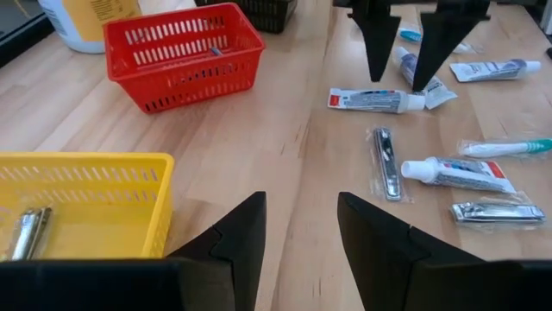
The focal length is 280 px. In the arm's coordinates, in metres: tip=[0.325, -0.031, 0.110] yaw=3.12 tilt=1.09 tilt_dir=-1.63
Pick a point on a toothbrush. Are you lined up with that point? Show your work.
Toothbrush: pixel (481, 150)
Going straight down, the gripper lands at: (284, 295)
Gap right in the picture ≈ 0.195 m
Gap up in the picture ≈ 0.129 m
Picture right, in the arm's axes = (cos(yaw), sin(yaw)) = (cos(3.12), sin(3.12)) = (-1.000, 0.022)
Picture up, in the arm's axes = (-sin(yaw), cos(yaw)) = (-0.022, -1.000)
Move = gap right · picture right + gap up · picture up = 0.195 · (-1.000, 0.022) + 0.129 · (-0.022, -1.000) = (-0.198, -0.125) m
Goal = tip + move = (0.325, -0.031) + (-0.198, -0.125) = (0.127, -0.156) m
Distance to move = √((-0.198)² + (-0.125)²) = 0.234 m
Lined up (within 0.02 m)? 0.234 ≥ 0.02, so no
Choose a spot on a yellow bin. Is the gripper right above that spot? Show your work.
Yellow bin: pixel (104, 190)
Going straight down, the gripper lands at: (284, 295)
Gap right in the picture ≈ -0.143 m
Gap up in the picture ≈ 0.069 m
Picture right, in the arm's axes = (cos(yaw), sin(yaw)) = (cos(3.12), sin(3.12)) = (-1.000, 0.022)
Picture up, in the arm's axes = (-sin(yaw), cos(yaw)) = (-0.022, -1.000)
Move = gap right · picture right + gap up · picture up = -0.143 · (-1.000, 0.022) + 0.069 · (-0.022, -1.000) = (0.141, -0.072) m
Goal = tip + move = (0.325, -0.031) + (0.141, -0.072) = (0.466, -0.103) m
Distance to move = √(0.141² + (-0.072)²) = 0.158 m
Lined up (within 0.02 m)? 0.158 ≥ 0.02, so no
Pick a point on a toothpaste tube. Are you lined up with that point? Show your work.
Toothpaste tube: pixel (392, 102)
Going straight down, the gripper lands at: (284, 295)
Gap right in the picture ≈ 0.118 m
Gap up in the picture ≈ 0.189 m
Picture right, in the arm's axes = (cos(yaw), sin(yaw)) = (cos(3.12), sin(3.12)) = (-1.000, 0.022)
Picture up, in the arm's axes = (-sin(yaw), cos(yaw)) = (-0.022, -1.000)
Move = gap right · picture right + gap up · picture up = 0.118 · (-1.000, 0.022) + 0.189 · (-0.022, -1.000) = (-0.122, -0.186) m
Goal = tip + move = (0.325, -0.031) + (-0.122, -0.186) = (0.203, -0.217) m
Distance to move = √((-0.122)² + (-0.186)²) = 0.222 m
Lined up (within 0.02 m)? 0.222 ≥ 0.02, so no
